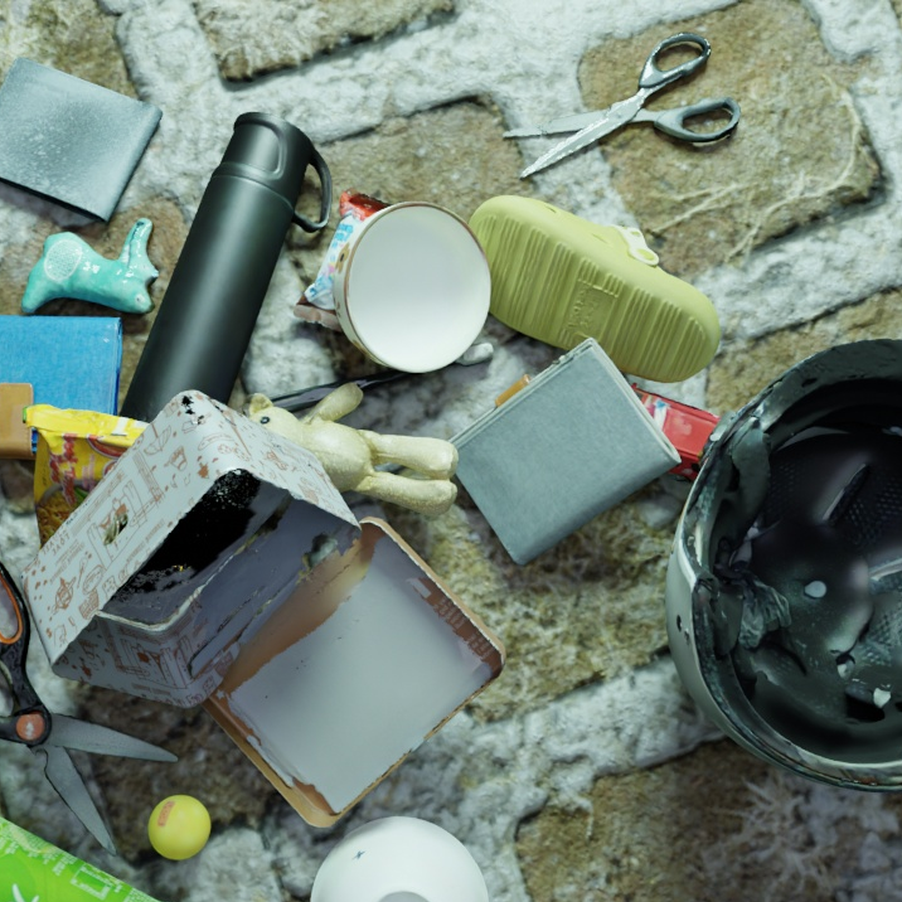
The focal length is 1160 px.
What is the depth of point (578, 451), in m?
0.762
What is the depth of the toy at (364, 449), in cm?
78.3
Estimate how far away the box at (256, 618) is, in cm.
72.7
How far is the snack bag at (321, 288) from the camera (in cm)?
82.9
